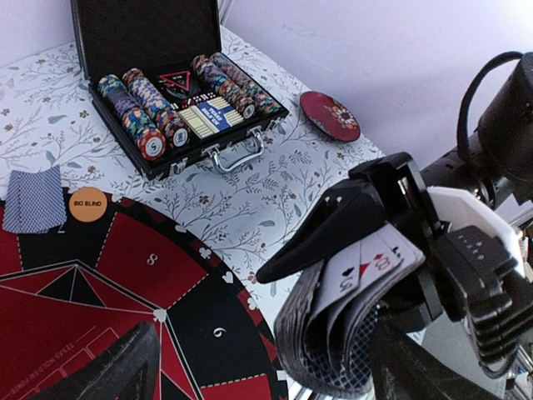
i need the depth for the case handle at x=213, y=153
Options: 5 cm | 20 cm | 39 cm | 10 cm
39 cm
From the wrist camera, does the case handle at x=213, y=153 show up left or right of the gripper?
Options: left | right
left
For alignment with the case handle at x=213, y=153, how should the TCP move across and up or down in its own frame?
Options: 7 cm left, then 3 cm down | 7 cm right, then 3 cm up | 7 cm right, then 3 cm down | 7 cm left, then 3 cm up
7 cm left, then 3 cm down
